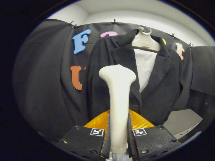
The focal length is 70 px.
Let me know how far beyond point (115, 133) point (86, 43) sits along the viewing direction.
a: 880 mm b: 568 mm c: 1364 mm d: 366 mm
b
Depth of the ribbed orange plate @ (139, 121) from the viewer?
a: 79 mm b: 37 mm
a
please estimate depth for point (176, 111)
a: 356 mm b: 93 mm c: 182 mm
a
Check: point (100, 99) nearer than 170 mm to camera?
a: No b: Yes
a
